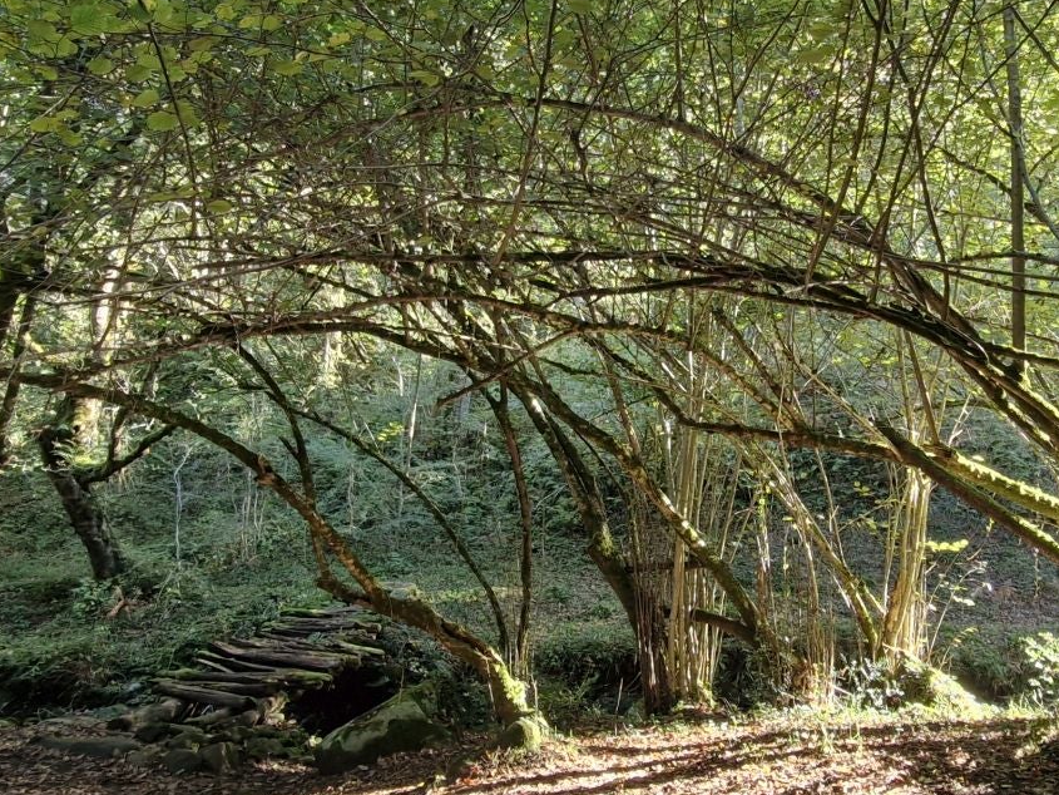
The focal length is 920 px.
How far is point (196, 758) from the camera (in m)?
4.38
